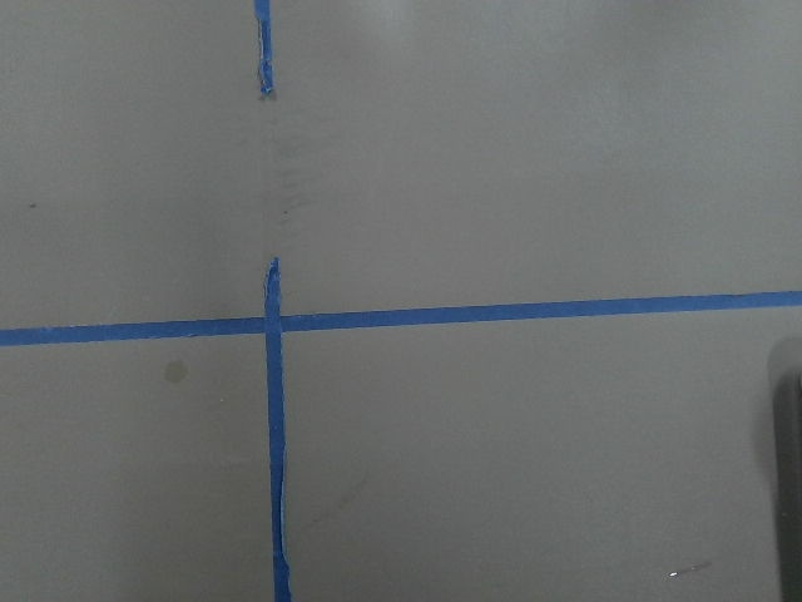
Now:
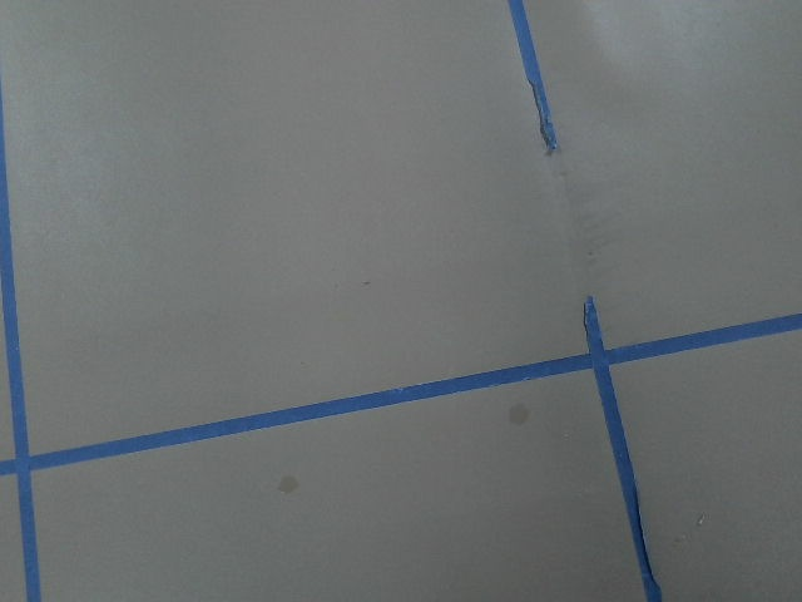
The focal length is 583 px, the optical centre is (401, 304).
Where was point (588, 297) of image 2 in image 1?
[273, 258]
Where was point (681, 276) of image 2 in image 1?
[373, 250]
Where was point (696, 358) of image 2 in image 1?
[371, 336]
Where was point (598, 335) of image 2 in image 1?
[276, 299]
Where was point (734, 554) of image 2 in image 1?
[371, 541]
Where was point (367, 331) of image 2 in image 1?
[23, 260]
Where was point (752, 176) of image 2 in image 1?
[465, 159]
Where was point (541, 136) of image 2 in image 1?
[258, 77]
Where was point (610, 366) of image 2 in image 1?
[283, 334]
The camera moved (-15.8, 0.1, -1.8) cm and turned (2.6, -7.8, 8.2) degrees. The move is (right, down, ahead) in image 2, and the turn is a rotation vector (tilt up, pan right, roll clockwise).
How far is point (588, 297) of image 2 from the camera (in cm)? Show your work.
Same point in image 1: (273, 258)
Lens distortion: small
Without the rotation = (273, 258) rotated by (-2.6, 7.8, -8.2) degrees = (351, 298)
Parallax in x = 351 − 588 = -237 px
Pixels from centre = 351 − 401 = -50 px
Depth = (focal length × move right − pixels from centre × move ahead) / parallax = (583 × (-15.8) − (-50) × (-1.8)) / (-237) = (-9211.4 − 90) / (-237) = -9301.4 / (-237) = 39.2 cm
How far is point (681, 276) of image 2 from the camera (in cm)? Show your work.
Same point in image 1: (373, 250)
Lens distortion: small
Without the rotation = (373, 250) rotated by (-2.6, 7.8, -8.2) degrees = (447, 275)
Parallax in x = 447 − 681 = -234 px
Pixels from centre = 447 − 401 = 46 px
Depth = (focal length × move right − pixels from centre × move ahead) / parallax = (583 × (-15.8) − 46 × (-1.8)) / (-234) = (-9211.4 − (-82.8)) / (-234) = -9128.6 / (-234) = 39.0 cm
